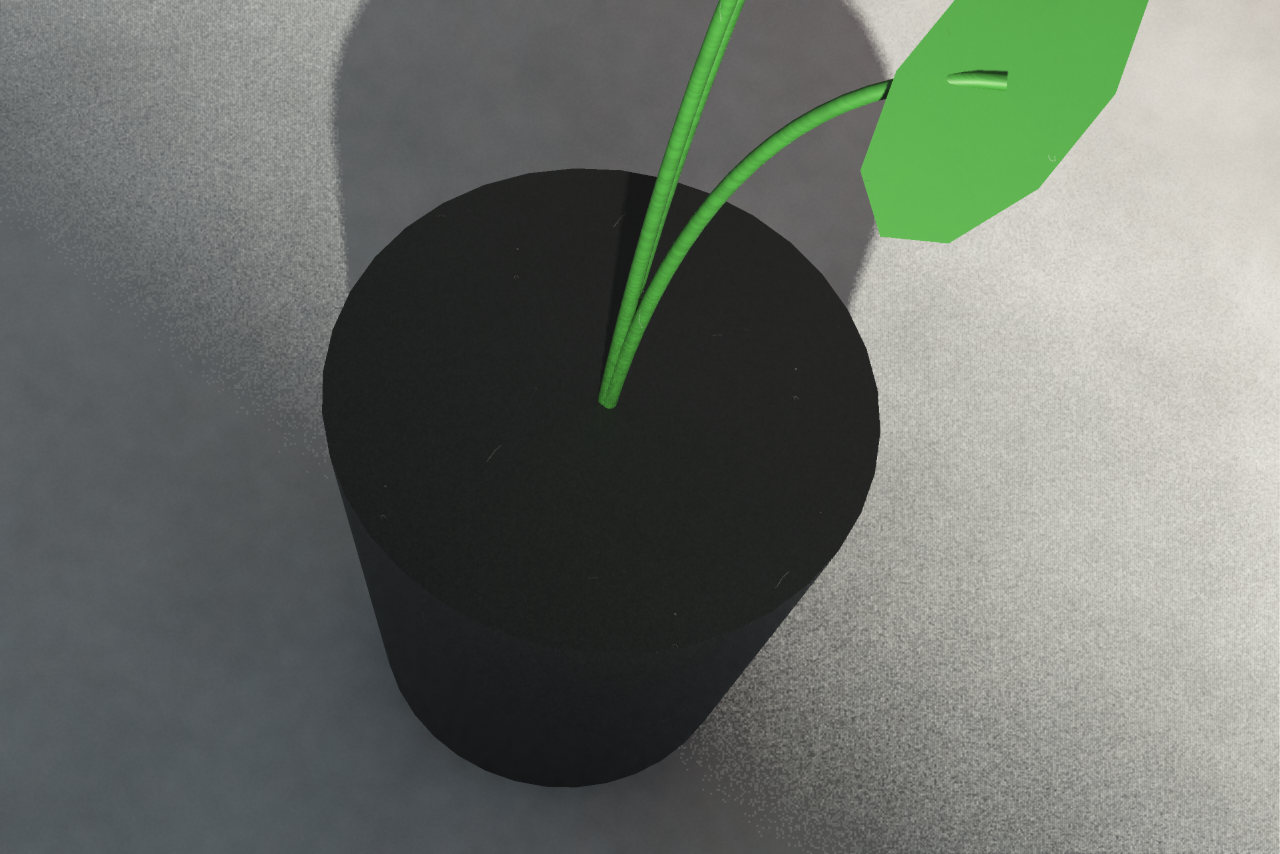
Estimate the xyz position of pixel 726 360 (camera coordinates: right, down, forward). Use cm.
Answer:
(2.2, -1.7, 89.0)

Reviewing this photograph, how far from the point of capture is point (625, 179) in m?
0.915

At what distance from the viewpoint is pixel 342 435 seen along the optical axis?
2.842ft

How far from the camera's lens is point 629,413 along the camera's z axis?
87.9 cm

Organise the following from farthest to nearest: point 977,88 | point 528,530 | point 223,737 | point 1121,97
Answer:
point 1121,97 > point 223,737 > point 528,530 > point 977,88

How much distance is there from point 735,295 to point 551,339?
51 millimetres

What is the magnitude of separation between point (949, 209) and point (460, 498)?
0.172 metres

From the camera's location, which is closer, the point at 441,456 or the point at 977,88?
the point at 977,88

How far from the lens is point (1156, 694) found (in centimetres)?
100.1

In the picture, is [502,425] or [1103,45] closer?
[1103,45]

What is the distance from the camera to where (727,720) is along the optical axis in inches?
38.66

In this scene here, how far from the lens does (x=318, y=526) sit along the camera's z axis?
3.277 feet

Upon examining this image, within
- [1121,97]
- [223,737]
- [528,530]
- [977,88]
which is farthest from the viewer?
[1121,97]

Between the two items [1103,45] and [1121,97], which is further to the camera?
[1121,97]

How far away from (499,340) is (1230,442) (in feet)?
0.891

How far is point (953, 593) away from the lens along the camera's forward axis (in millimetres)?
1011

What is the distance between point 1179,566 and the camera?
3.358 ft

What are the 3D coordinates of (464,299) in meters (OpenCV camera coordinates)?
(-0.045, -0.033, 0.890)

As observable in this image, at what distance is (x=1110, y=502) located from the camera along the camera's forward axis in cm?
103.2

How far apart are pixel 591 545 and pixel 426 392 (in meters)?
0.060

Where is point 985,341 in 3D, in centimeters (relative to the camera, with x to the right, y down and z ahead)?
(10.6, -2.6, 105.6)

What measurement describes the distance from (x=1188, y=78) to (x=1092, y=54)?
0.372 m
